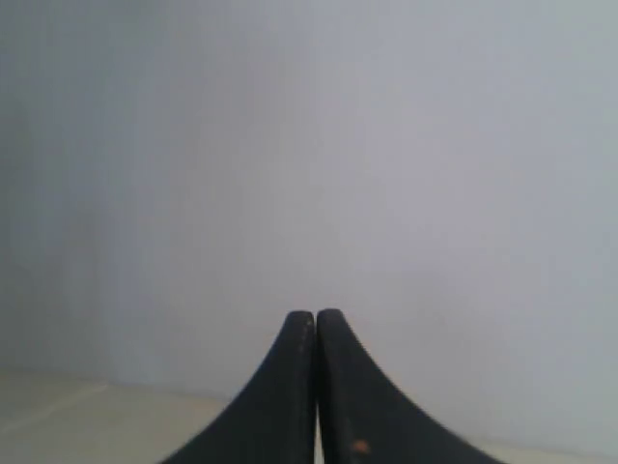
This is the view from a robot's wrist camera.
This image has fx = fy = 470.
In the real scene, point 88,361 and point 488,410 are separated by 581 millimeters, point to point.
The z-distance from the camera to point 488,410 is 585 millimeters.
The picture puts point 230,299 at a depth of 667 millimeters.
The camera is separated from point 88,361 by 743 millimeters.
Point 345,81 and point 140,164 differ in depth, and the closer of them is point 345,81.
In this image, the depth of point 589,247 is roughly 538 millimeters.
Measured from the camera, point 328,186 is 610 millimeters away.
